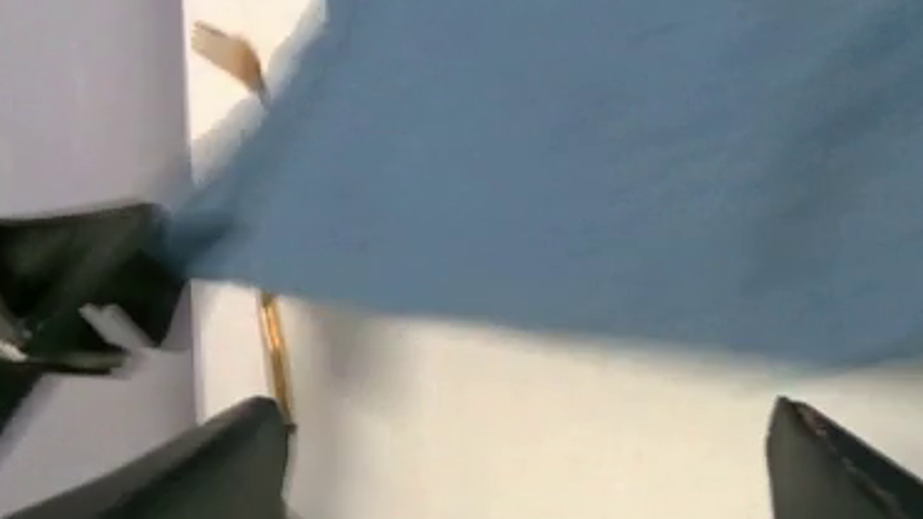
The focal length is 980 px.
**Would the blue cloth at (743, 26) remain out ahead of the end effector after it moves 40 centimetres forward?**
No

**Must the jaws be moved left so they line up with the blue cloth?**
No

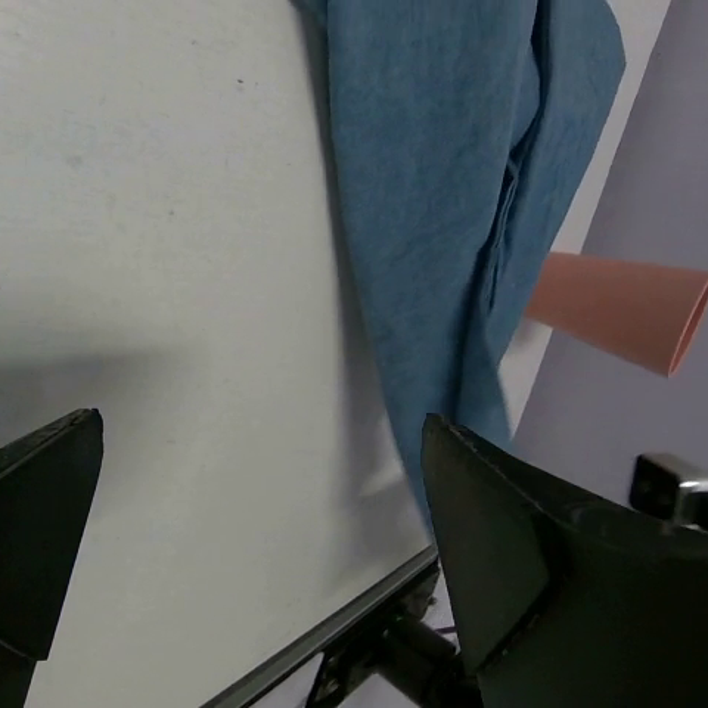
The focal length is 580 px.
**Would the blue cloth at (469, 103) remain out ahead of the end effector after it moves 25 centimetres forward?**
No

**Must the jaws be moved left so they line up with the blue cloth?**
No

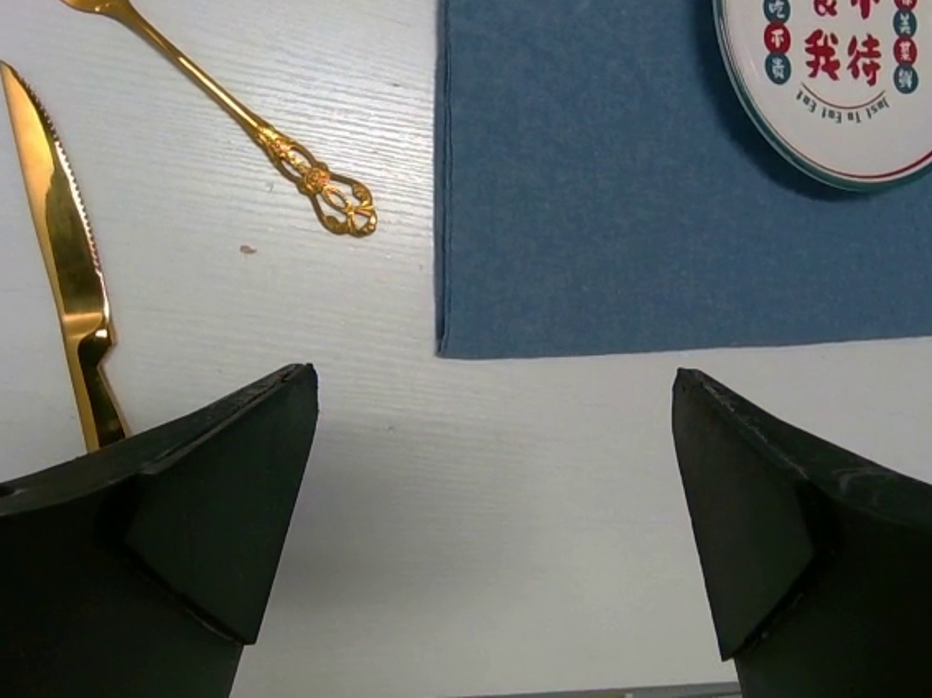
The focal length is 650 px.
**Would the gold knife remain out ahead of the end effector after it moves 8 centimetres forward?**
Yes

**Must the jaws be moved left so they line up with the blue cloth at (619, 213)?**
No

